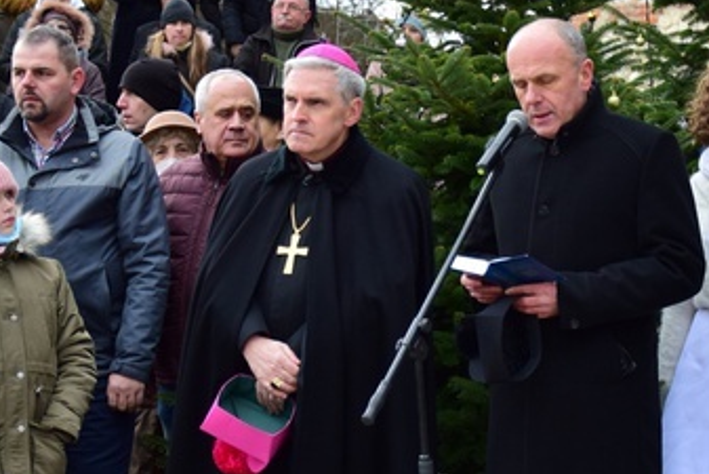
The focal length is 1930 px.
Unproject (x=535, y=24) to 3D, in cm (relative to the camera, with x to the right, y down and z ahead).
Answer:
(58, -67, 613)

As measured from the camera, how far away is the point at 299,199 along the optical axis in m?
6.48

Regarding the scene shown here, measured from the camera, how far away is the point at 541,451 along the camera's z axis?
601cm

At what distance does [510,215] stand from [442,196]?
741mm

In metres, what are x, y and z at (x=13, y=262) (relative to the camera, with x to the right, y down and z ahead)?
(-1.12, 0.08, 6.42)

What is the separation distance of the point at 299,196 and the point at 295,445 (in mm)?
856

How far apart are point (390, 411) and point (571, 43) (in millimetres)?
1325

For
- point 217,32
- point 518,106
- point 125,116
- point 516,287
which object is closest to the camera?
point 516,287

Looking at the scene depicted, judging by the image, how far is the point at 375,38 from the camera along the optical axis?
7312 millimetres

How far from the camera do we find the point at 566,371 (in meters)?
6.04

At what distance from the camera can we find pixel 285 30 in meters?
11.9

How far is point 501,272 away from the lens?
5.67m

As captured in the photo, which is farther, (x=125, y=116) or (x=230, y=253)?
(x=125, y=116)

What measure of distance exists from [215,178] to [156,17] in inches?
263

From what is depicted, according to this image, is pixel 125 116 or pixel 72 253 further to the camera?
pixel 125 116

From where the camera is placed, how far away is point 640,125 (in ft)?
20.3

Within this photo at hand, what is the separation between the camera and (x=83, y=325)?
21.5ft

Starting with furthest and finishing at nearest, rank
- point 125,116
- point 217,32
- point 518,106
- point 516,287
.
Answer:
point 217,32 → point 125,116 → point 518,106 → point 516,287

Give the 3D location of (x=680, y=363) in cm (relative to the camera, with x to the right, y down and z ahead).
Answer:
(110, 42, 644)

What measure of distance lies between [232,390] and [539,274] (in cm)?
116

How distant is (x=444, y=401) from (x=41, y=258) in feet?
4.85

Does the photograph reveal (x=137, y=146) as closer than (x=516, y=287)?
No

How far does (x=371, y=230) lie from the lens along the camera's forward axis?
6367mm
